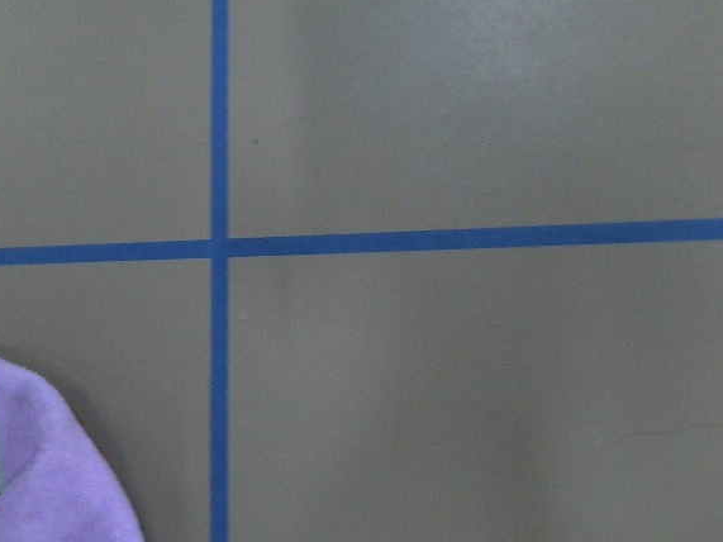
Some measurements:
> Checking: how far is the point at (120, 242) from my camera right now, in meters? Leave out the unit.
0.320
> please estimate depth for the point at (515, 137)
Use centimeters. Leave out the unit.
28.9
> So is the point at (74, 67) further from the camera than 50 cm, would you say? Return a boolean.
False
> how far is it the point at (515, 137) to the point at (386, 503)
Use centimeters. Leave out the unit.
19.1
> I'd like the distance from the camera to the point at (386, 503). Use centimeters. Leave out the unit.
28.9
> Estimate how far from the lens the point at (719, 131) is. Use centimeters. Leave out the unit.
27.4
